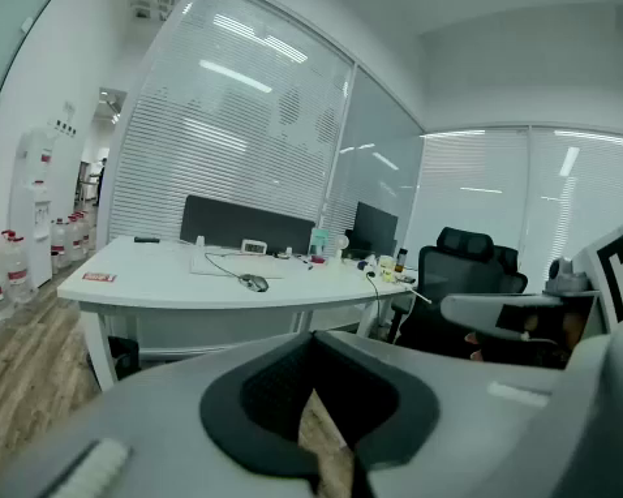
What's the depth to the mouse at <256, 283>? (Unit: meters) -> 0.62
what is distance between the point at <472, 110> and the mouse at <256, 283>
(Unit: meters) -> 2.88
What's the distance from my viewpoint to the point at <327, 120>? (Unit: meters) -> 1.26
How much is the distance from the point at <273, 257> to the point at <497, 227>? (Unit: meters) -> 2.13
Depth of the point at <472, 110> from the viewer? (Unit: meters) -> 1.60
